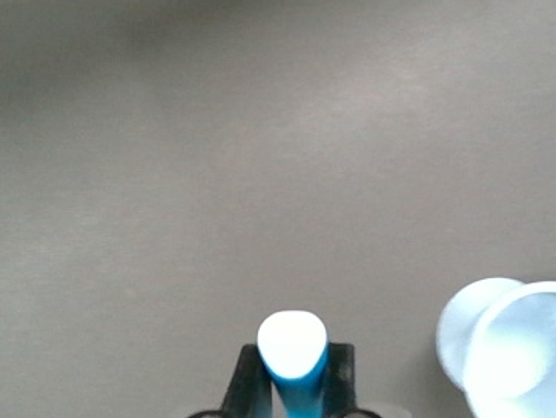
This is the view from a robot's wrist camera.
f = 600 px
Question: Could you estimate how far the spot at (178, 320) is from the camera in m? Round it. Digits only.
Answer: 0.41

Question: How far is it from the spot at (475, 266) over to the blue marker at pixel (292, 369) in m? Round it. Digits only.
Answer: 0.29

Question: If I'm looking through this camera, how far away is the blue marker at pixel (292, 369) in m? Round it. Digits only.
Answer: 0.14

Question: How far does the blue cup at pixel (550, 369) lie from the point of view of this shot in m? Round it. Digits only.
Answer: 0.38

